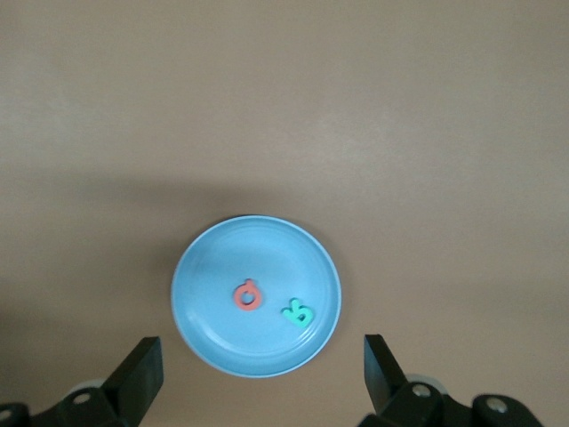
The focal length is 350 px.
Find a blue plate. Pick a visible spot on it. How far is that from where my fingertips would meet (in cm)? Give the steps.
Where the fingertips would meet: at (263, 340), depth ~ 16.4 cm
Blue plate: at (258, 294), depth ~ 41.4 cm
Forward = object depth - fingertip depth = 41.4 - 16.4 = 25.0 cm
Right of the fingertips ~ -2.3 cm
Down from the fingertips ~ 3.5 cm
Distance = sqrt(forward**2 + right**2 + down**2) = sqrt(25.0**2 + (-2.3)**2 + 3.5**2) = 25.3 cm
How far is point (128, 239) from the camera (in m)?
0.414
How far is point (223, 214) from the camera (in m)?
0.412
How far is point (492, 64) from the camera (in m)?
0.395
